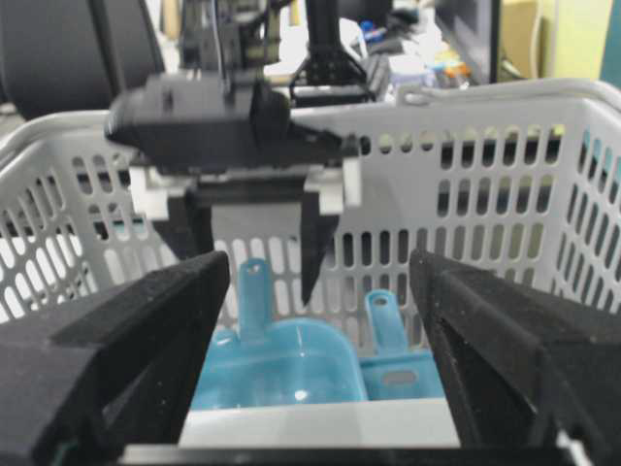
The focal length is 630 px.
(1) Measure how much further back pixel (158,296) is relative to pixel (591,382).
[A] 33 millimetres
[B] 19 millimetres
[C] 6 millimetres
[D] 11 millimetres
Solution: A
(2) What's the camera's distance to pixel (20,328)?
[A] 92 millimetres
[B] 47 millimetres
Solution: A
(3) Pixel (158,296) to pixel (103,401), how far?
[A] 15 millimetres
[B] 48 millimetres
[C] 27 millimetres
[D] 85 millimetres
Solution: C
(4) How far off is pixel (165,288) from whoever took this picture?
[A] 116 millimetres
[B] 185 millimetres
Solution: A
